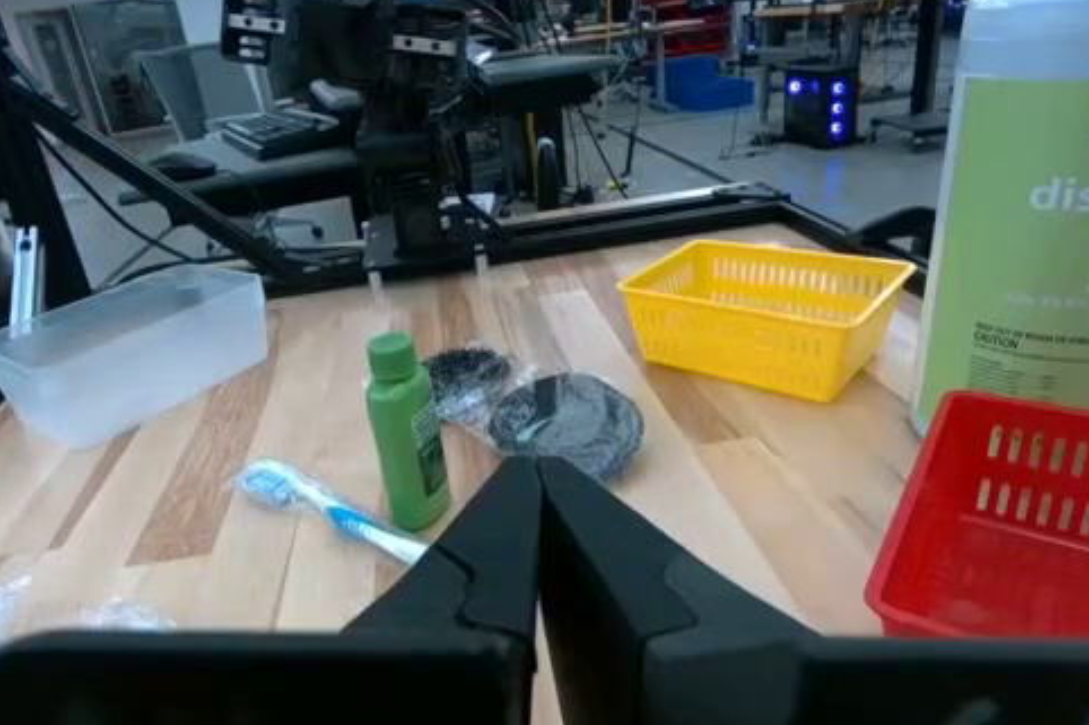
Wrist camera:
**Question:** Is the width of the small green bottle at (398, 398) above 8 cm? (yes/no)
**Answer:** no

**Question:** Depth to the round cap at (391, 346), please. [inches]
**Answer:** 13.5

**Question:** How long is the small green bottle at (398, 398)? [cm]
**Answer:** 10.0

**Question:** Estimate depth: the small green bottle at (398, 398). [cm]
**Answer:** 34.4

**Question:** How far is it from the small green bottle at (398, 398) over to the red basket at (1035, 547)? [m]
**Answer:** 0.280

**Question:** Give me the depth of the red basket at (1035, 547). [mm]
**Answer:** 303

